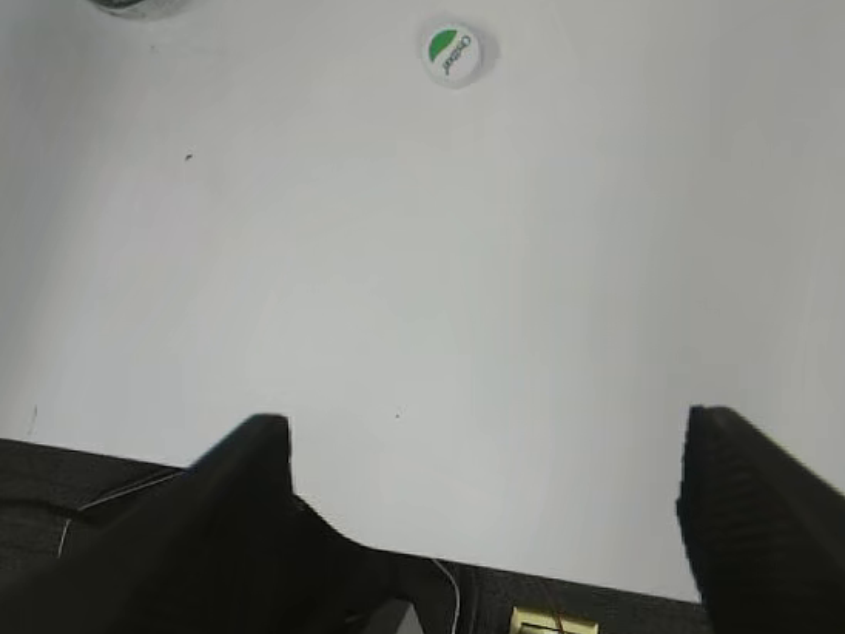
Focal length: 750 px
### how much do i slide the jaws over and up or down so they're lined up on the cap @ (452,54)
Roughly is fine. Reply in plain English.
To line the gripper up with the cap @ (452,54), it should move 1 cm left and 3 cm up.

